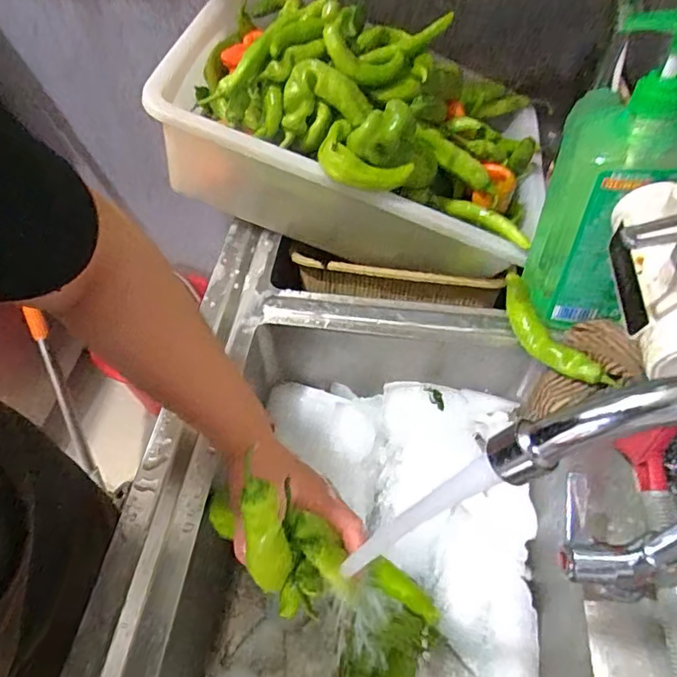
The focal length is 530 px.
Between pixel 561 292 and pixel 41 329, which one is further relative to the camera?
pixel 41 329

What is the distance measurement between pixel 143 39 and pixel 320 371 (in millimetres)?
731

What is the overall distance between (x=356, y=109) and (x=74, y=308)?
36.9 cm

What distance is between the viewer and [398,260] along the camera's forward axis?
65.4 cm

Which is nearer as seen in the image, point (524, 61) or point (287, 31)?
point (287, 31)

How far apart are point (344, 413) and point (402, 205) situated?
0.791ft

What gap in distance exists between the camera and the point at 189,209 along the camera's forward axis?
1199 millimetres

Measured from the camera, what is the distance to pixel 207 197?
63.7cm

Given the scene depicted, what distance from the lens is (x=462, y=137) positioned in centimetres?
61.3

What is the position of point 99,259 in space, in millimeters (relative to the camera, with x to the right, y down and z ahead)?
(-171, -57, 364)

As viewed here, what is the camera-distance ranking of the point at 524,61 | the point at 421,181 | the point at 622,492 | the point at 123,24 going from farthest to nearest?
the point at 123,24
the point at 524,61
the point at 421,181
the point at 622,492

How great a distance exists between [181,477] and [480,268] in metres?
0.401

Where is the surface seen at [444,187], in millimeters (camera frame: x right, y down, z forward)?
(121, -177, 618)

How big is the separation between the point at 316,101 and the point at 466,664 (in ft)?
1.952

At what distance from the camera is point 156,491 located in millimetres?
475

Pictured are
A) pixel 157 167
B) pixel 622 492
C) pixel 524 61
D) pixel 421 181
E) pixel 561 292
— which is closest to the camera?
pixel 622 492

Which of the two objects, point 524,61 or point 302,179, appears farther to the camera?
point 524,61

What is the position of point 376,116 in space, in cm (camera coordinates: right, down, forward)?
(3.7, -22.0, 51.8)

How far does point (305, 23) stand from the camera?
1.923 ft

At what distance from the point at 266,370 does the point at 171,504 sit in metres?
0.196

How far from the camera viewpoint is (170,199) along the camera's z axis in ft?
3.895

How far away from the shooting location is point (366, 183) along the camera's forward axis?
1.784 ft

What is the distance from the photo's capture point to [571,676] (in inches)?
19.94
